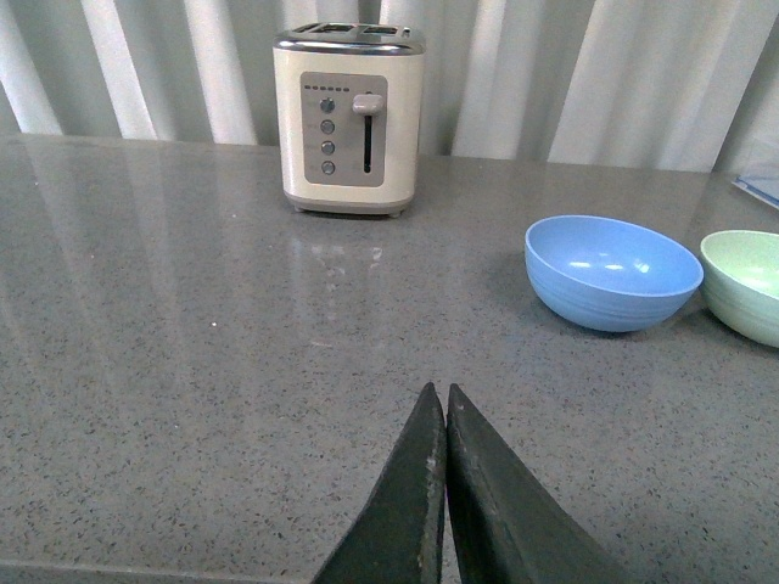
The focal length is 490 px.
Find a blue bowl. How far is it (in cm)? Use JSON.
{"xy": [610, 274], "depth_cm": 43.0}
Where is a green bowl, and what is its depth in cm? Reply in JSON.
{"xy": [739, 260], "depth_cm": 43.2}
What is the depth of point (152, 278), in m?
0.431
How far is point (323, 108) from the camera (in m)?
0.472
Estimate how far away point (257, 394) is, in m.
0.310
